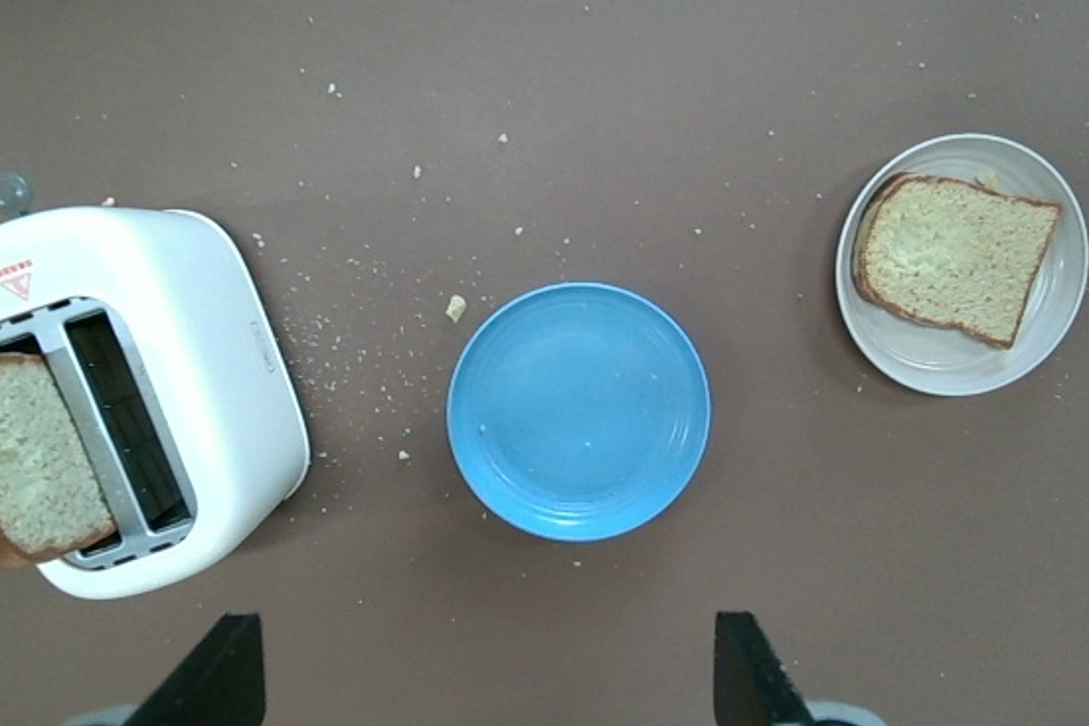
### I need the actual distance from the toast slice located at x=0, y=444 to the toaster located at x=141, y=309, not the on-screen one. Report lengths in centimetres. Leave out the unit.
9.4

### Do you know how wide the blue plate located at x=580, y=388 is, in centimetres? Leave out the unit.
19.7

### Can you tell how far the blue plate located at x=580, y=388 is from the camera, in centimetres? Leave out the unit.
58.9

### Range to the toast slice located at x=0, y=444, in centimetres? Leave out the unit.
36.8

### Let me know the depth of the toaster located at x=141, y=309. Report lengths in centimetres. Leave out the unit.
41.7

